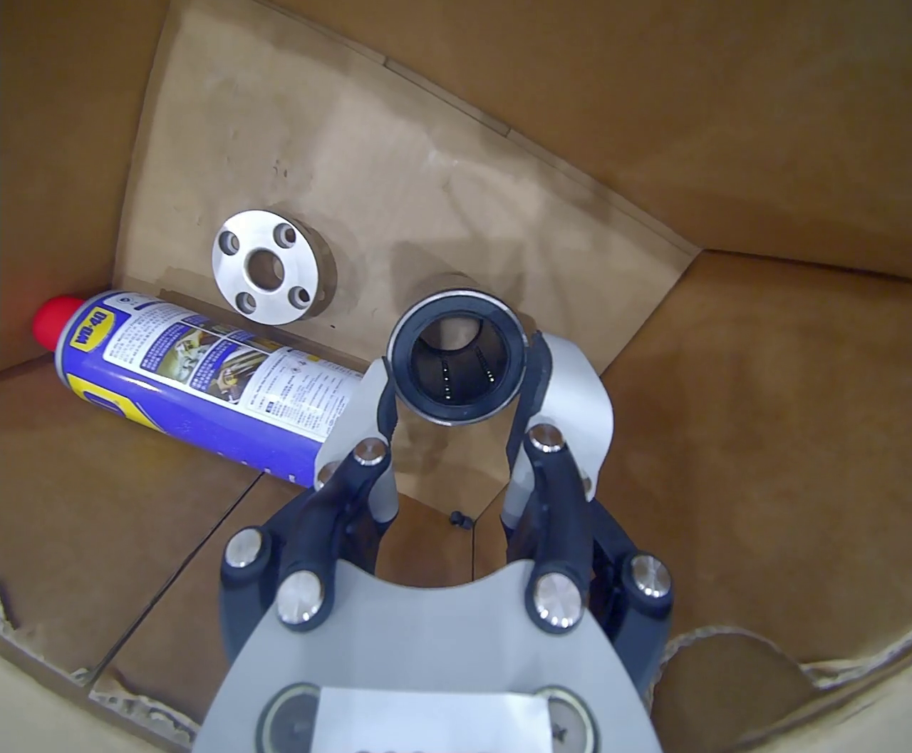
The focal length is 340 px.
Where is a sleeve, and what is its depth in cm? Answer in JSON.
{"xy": [457, 355], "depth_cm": 17.0}
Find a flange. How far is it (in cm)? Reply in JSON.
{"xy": [265, 269], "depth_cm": 17.2}
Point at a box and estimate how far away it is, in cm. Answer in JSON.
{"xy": [714, 178], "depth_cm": 9.6}
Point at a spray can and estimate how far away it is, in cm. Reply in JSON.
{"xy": [201, 371], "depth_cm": 15.1}
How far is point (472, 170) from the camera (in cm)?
16.0
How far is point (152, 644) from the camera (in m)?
0.112
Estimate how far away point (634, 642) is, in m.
0.057
